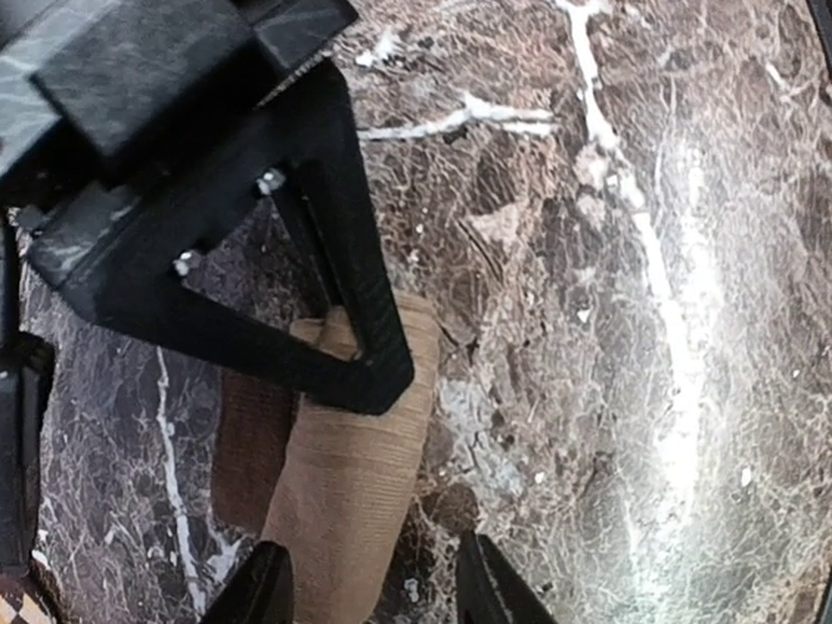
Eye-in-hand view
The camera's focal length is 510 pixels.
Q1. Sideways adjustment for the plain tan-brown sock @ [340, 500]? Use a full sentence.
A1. I need to move sideways to line up with the plain tan-brown sock @ [340, 500], and the move is 0.8 centimeters to the left.

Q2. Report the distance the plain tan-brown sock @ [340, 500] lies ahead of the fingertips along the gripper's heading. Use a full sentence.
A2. The fingertips would draw level with the plain tan-brown sock @ [340, 500] after a forward move of 2.6 centimeters.

